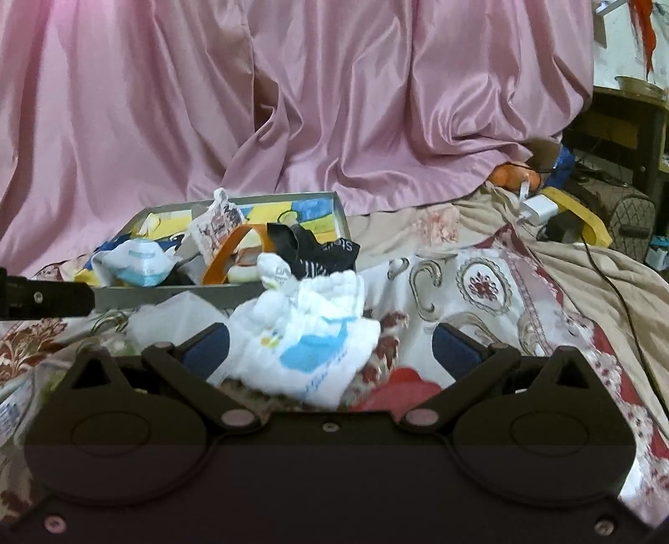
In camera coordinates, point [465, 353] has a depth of 95 mm.
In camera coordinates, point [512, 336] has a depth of 253 mm.
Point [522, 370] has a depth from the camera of 73 mm.
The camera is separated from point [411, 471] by 42 mm.
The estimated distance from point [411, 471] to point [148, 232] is 648 mm.
